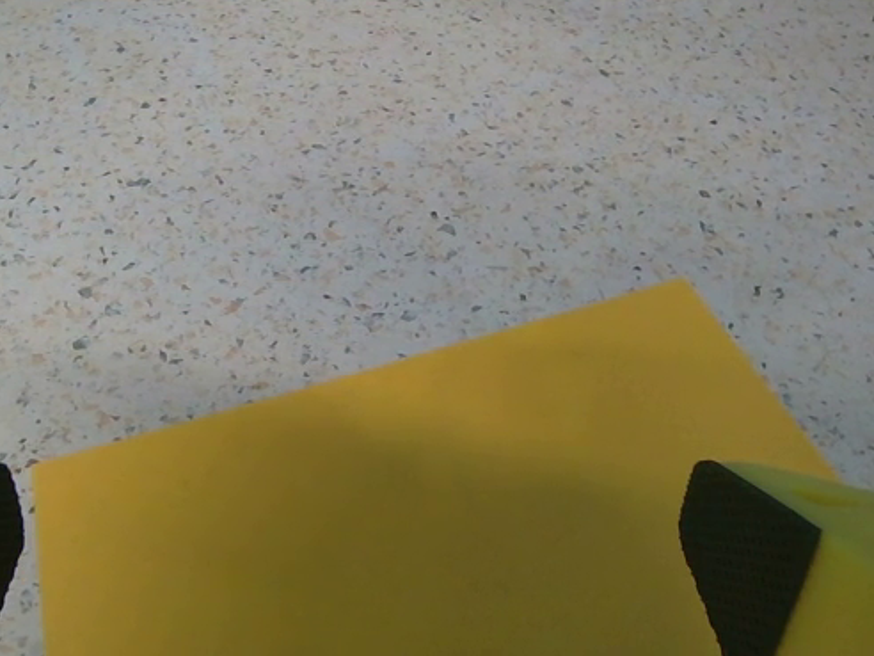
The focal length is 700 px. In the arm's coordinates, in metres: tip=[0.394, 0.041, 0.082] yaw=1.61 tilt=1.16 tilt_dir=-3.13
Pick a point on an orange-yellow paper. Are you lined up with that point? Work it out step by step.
Orange-yellow paper: pixel (469, 500)
Where the gripper would land if lowered vertically: (334, 622)
Error right in the image ≈ 0.032 m
Error up in the image ≈ 0.027 m
Image right, in the arm's axes = (cos(yaw), sin(yaw)) = (cos(1.61), sin(1.61)) = (-0.039, 0.999)
Image up, in the arm's axes = (-sin(yaw), cos(yaw)) = (-0.999, -0.039)
Move = error right * image right + error up * image up = 0.032 * (-0.039, 0.999) + 0.027 * (-0.999, -0.039) = (-0.028, 0.031) m
New position = tip + move = (0.394, 0.041) + (-0.028, 0.031) = (0.366, 0.072) m
Length of the move = sqrt((-0.028)^2 + 0.031^2) = 0.042 m
Lined up (within 0.02 m)? 0.042 >= 0.02, so no
